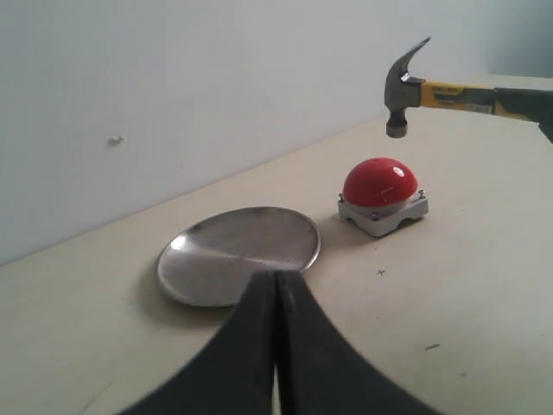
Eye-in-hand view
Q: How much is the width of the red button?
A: 0.086 meters.
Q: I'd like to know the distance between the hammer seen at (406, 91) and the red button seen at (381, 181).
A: 0.137 meters.
